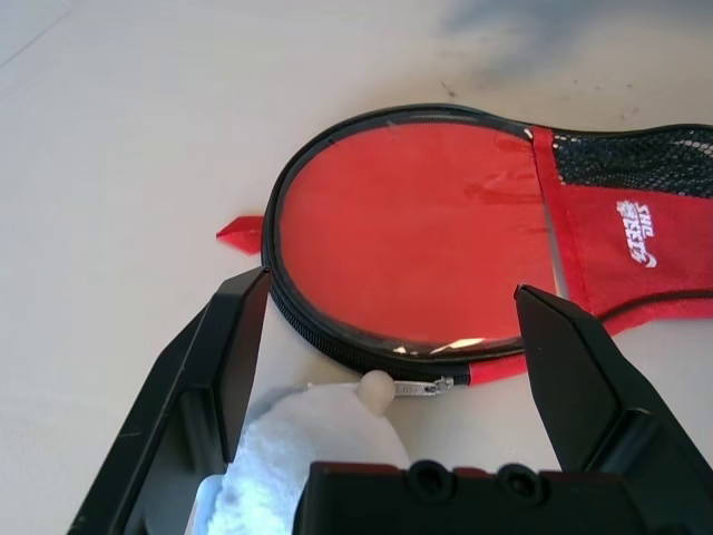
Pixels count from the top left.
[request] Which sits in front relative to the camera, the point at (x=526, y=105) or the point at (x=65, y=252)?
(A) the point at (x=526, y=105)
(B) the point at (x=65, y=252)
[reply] B
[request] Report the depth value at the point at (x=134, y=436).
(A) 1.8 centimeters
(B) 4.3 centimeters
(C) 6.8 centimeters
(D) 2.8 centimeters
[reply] C
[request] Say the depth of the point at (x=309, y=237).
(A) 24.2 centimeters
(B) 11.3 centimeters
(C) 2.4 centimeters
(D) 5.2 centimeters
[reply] A
